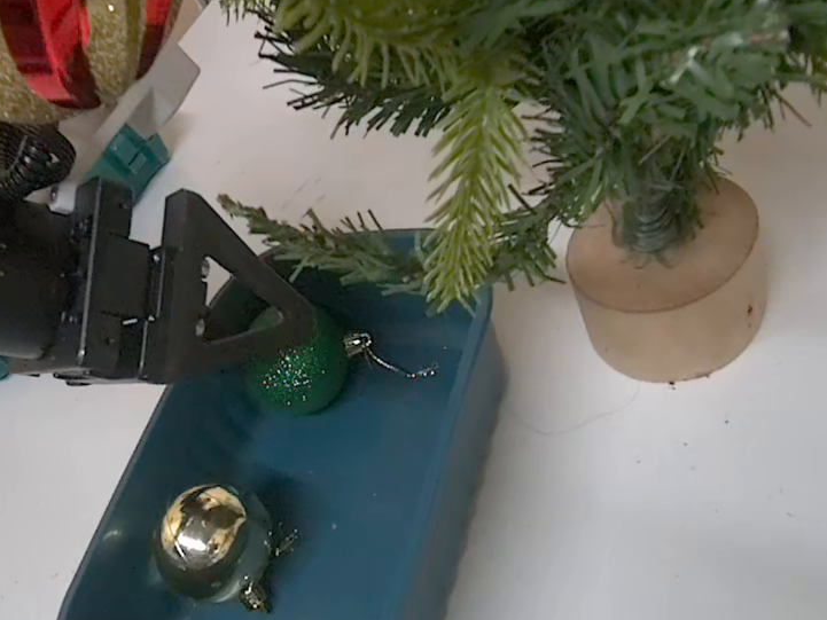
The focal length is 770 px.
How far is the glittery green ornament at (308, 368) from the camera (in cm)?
41.4
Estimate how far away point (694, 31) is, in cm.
14.4
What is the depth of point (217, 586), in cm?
37.1
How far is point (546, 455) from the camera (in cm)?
36.2
